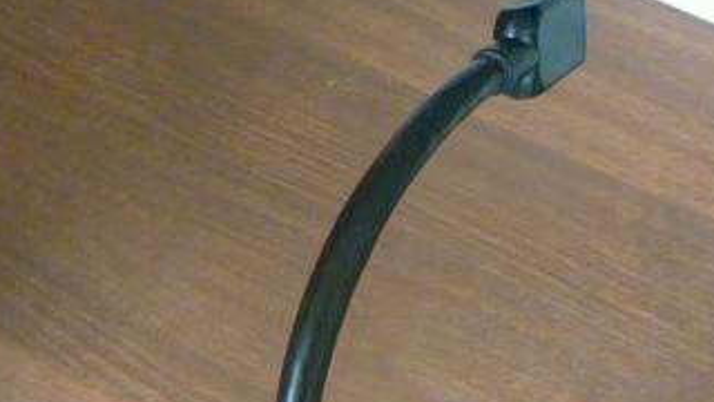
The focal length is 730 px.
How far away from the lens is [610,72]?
1.803ft

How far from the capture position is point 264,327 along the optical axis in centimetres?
47.3

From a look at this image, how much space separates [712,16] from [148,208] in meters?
0.441

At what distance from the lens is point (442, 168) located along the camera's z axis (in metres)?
0.516

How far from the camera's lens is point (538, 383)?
483 mm

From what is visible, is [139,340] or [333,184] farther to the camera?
[333,184]

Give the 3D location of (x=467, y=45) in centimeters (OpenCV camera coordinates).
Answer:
(8.0, -11.4, 54.3)

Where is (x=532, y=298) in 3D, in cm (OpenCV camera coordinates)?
(11.7, 6.6, 49.8)

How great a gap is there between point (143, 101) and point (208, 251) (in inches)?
4.66

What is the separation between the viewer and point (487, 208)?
51.1cm

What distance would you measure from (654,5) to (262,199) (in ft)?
1.096

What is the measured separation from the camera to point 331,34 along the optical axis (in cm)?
53.4

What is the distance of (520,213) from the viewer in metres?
0.513

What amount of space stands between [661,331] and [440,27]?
0.263 meters

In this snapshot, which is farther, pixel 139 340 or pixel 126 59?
pixel 126 59

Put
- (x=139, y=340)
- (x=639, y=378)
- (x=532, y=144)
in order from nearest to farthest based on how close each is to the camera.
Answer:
(x=139, y=340) < (x=639, y=378) < (x=532, y=144)

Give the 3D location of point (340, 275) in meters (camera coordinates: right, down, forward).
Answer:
(-0.002, 0.010, 0.092)

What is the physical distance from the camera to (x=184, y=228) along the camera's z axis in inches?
19.04

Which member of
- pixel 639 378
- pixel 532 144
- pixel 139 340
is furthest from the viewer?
pixel 532 144

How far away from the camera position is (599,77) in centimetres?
54.7

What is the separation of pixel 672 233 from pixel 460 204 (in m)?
0.150

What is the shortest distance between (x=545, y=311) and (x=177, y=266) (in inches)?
9.79
